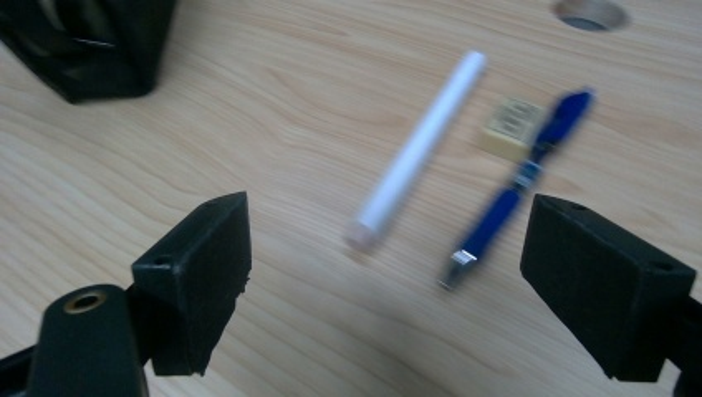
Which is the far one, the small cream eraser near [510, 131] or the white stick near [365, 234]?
the small cream eraser
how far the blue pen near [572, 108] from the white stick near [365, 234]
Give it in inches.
5.3 in
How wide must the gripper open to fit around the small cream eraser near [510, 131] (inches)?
0.9 in
